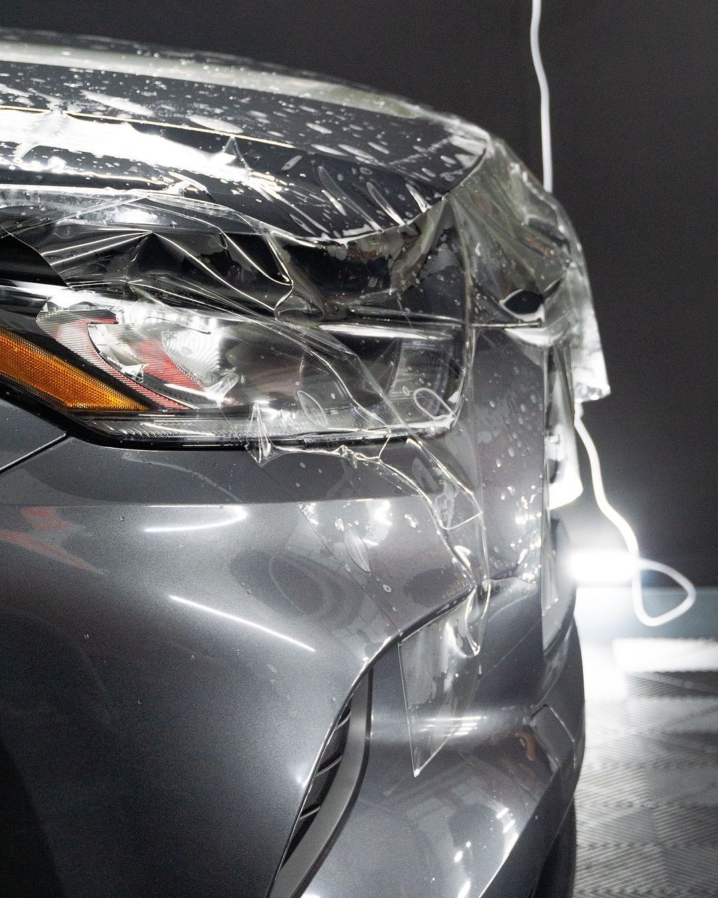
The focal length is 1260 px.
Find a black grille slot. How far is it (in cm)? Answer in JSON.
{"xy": [322, 777], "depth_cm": 144.7}
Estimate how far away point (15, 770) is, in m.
1.339
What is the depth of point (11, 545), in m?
1.328
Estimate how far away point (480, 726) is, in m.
1.584
